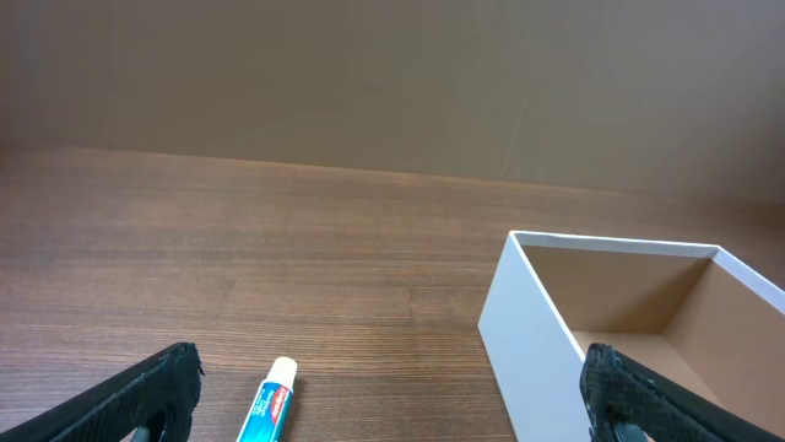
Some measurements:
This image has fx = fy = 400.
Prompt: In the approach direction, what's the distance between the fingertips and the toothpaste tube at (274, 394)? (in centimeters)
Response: 10.4 centimeters

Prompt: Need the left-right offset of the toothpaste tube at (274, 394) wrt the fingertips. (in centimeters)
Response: 7.4 centimeters to the left

